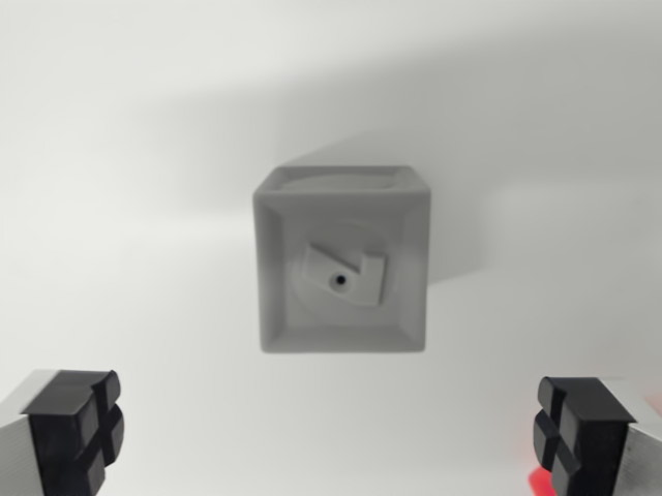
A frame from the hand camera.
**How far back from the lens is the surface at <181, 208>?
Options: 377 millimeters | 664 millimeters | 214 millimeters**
214 millimeters

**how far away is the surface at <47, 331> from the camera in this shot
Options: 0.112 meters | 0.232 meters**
0.232 meters

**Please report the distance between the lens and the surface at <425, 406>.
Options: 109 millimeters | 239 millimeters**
239 millimeters

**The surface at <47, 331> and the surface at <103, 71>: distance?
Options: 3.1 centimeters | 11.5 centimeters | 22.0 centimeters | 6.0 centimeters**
11.5 centimeters

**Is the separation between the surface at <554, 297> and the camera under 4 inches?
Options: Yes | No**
No

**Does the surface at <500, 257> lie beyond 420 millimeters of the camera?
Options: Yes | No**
No

